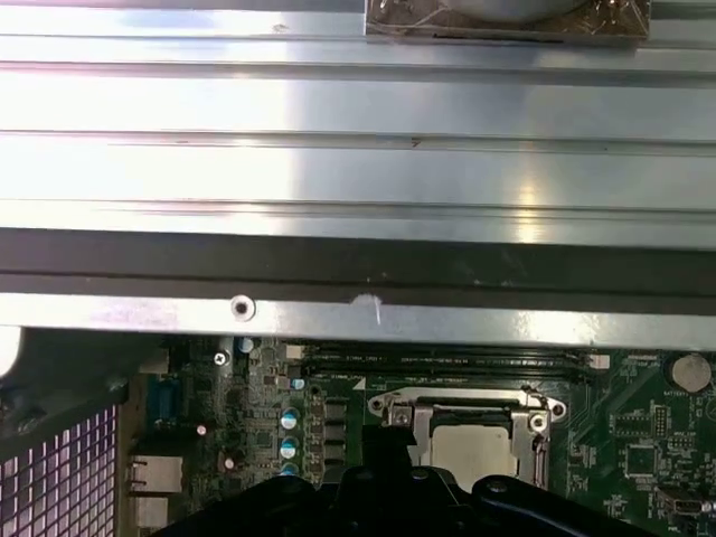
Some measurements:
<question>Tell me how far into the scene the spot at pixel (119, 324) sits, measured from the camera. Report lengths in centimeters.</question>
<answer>8 cm</answer>
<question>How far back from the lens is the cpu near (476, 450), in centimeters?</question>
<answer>23 cm</answer>
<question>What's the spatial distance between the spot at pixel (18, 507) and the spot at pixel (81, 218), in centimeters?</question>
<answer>17 cm</answer>
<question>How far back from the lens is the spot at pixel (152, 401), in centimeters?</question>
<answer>22 cm</answer>
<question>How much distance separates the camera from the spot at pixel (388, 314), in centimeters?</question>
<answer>8 cm</answer>
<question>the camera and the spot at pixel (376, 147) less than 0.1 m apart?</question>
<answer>no</answer>
